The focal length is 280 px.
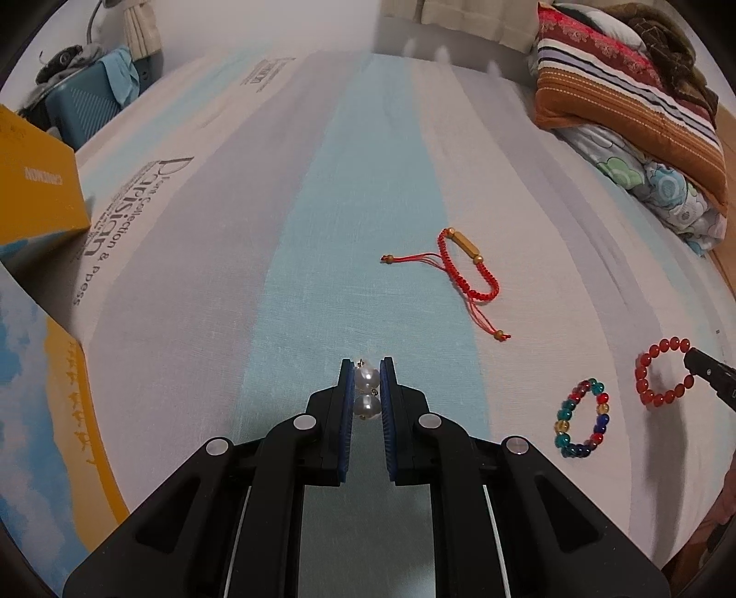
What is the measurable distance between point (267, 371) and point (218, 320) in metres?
0.05

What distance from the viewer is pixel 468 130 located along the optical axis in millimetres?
414

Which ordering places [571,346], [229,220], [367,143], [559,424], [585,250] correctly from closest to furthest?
[559,424]
[571,346]
[229,220]
[585,250]
[367,143]

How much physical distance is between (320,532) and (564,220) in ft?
1.34

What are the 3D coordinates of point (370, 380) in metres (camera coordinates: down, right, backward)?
(0.033, 0.002, -0.116)

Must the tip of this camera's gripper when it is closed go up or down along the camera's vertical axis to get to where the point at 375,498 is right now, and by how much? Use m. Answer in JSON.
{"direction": "down", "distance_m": 0.069}

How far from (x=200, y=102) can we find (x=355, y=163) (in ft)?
1.61

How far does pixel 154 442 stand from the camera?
0.12 meters

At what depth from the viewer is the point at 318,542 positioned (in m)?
0.11

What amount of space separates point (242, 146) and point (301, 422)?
0.38 meters

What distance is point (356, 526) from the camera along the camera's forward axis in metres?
0.12

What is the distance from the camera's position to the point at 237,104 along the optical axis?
1.410ft

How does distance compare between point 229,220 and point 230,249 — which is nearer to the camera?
point 230,249

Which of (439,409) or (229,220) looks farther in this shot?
(229,220)

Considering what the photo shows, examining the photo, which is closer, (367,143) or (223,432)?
(223,432)

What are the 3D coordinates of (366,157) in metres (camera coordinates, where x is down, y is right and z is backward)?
(-0.175, 0.001, -0.310)

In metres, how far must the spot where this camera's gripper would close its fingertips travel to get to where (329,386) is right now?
0.04

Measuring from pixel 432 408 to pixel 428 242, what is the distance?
5.41 inches

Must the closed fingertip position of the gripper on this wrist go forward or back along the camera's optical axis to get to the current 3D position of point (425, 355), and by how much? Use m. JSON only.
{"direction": "forward", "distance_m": 0.043}

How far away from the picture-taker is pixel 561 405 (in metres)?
0.16

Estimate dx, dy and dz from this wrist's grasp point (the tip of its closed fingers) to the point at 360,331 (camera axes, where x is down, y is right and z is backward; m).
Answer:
(-0.017, -0.003, -0.049)

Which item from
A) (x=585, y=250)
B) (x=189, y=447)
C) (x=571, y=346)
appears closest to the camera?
(x=189, y=447)

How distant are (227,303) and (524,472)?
0.630 feet

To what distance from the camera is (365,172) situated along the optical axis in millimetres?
289

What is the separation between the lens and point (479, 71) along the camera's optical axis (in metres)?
0.67

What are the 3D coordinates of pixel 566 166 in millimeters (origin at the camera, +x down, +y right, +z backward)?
(-277, 408, -418)

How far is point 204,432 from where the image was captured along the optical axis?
0.436 ft
